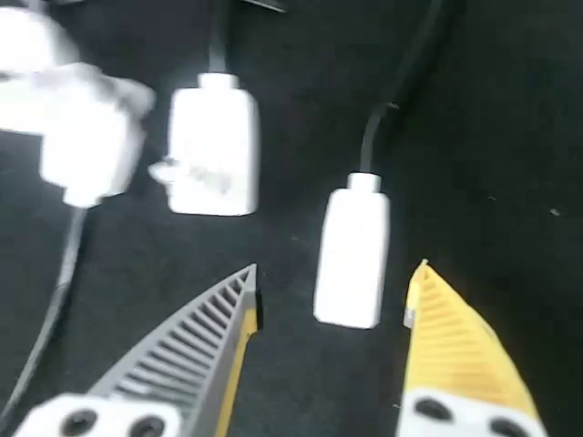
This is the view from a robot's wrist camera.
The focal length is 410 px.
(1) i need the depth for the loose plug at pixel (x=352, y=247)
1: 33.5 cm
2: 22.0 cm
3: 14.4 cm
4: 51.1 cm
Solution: 3
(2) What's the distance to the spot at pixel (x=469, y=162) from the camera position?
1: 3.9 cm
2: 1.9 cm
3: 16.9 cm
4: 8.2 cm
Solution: 3
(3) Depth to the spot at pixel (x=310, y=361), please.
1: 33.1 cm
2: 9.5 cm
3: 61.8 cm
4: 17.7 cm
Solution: 4
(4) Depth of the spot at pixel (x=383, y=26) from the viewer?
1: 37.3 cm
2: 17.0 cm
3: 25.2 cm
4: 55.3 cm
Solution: 2
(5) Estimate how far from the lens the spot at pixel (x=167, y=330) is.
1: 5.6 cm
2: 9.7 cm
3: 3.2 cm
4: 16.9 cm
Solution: 2
